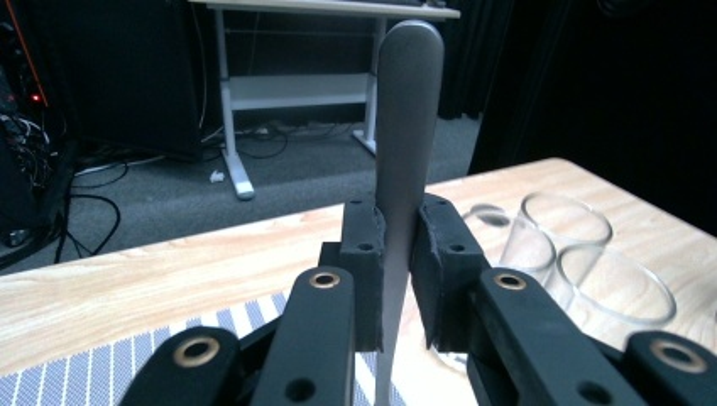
Prompt: In three-dimensional space, how far apart are point (x=320, y=149) and point (x=494, y=149)?
Response: About 87 cm.

Prompt: Measure how far point (x=296, y=129) and point (x=100, y=295) are from each other.
Response: About 188 cm.

Prompt: How far from point (x=306, y=193) is point (x=58, y=36)?
Response: About 106 cm.

Prompt: Is point (x=494, y=149) at less than 70 cm from the camera? (yes/no)
Response: No.

Prompt: What depth does the camera see point (x=296, y=129) at?
Response: About 211 cm.

